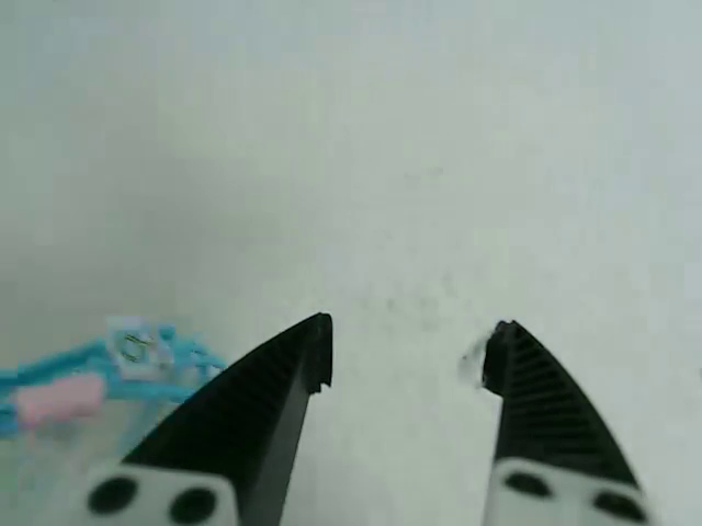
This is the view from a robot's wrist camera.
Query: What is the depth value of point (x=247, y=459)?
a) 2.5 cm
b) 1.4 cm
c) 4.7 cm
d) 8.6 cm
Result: d
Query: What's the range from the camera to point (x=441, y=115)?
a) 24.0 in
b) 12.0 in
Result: b
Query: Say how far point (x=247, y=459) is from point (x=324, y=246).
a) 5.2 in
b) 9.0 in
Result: b
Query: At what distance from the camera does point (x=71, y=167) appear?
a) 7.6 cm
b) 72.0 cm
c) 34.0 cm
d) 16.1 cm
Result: c
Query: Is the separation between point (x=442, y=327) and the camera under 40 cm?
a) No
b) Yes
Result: b
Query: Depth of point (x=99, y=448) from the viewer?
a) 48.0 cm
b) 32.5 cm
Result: b
